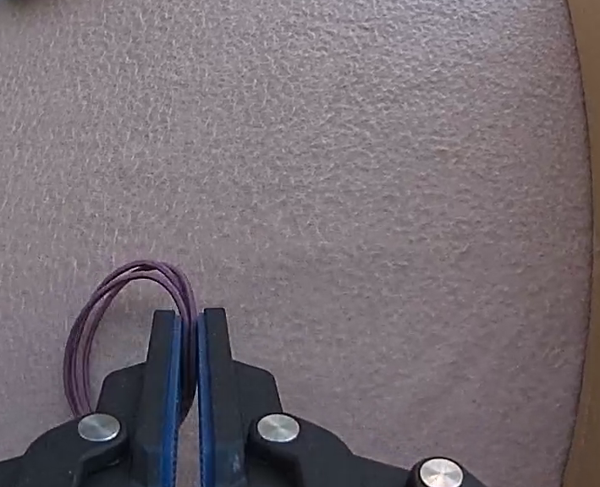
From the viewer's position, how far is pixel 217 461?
0.07m

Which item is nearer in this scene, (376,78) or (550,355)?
(550,355)

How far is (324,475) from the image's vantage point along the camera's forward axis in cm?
6.7

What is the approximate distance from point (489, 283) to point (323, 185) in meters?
0.06

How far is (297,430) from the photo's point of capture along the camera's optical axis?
2.98 inches

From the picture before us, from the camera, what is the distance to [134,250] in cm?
14.6

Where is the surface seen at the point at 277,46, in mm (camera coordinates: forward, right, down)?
(165, -6, -65)

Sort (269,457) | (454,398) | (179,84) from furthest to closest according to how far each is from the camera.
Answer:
(179,84), (454,398), (269,457)

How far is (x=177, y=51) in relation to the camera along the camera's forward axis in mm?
164

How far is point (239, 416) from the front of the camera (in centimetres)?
7.9

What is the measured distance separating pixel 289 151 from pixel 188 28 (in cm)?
5.9

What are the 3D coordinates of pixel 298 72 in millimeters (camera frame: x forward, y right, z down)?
(163, 1, -55)

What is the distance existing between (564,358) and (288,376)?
8.3cm

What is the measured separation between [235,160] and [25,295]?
76 millimetres

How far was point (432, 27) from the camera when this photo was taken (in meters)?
0.17

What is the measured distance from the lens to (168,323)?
0.10 metres

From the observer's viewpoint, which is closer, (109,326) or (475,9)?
(109,326)

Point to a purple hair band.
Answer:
[93,314]
